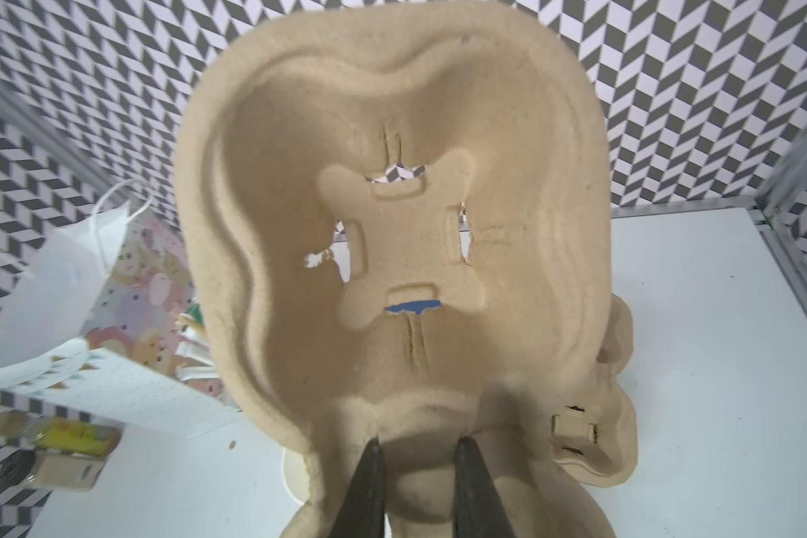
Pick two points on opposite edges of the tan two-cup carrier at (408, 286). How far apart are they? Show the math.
Physical span ≈ 11.4 cm
Edge pixels: (201, 304), (611, 269)
Span in pixels = √((611 − 201)² + (304 − 269)²) = 411 px
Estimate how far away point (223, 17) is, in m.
0.408
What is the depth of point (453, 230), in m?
0.125
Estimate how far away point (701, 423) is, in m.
0.367
